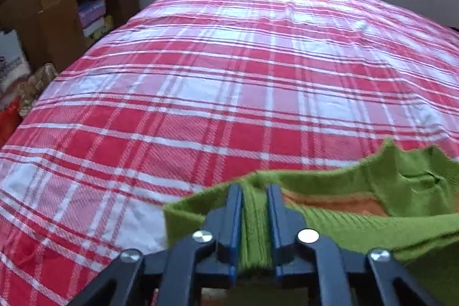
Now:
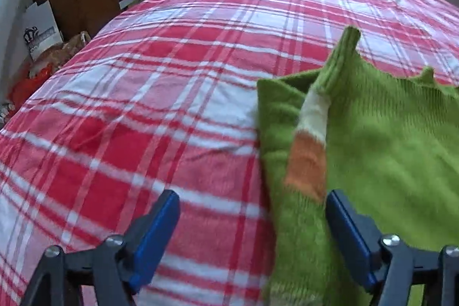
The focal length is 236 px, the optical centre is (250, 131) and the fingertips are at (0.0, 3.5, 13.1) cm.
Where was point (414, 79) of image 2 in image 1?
[371, 159]
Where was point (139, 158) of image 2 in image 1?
[67, 286]
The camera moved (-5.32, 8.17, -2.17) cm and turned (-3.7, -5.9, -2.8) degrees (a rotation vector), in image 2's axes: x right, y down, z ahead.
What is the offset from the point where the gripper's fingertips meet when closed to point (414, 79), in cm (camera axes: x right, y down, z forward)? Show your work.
Same point in image 1: (371, 159)
Lens distortion: too large to triangulate
Depth by eye ~ 21.5 cm
Right of the camera ~ 18.6 cm
Down from the camera ~ -5.9 cm
From the fingertips = (right, down, depth) - fingertips = (18.6, -5.9, 21.5) - (0.0, 3.5, 13.1) = (18.6, -9.4, 8.4) cm
Would the fingertips close on that exact spot? no
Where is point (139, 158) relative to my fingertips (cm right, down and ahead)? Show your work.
Same point in image 1: (67, 286)
Lens distortion: too large to triangulate
Depth by eye ~ 14.7 cm
Right of the camera ~ -7.5 cm
Down from the camera ~ 1.9 cm
From the fingertips = (right, down, depth) - fingertips = (-7.5, 1.9, 14.7) - (0.0, 3.5, 13.1) = (-7.5, -1.6, 1.6) cm
Would the fingertips close on that exact spot? no
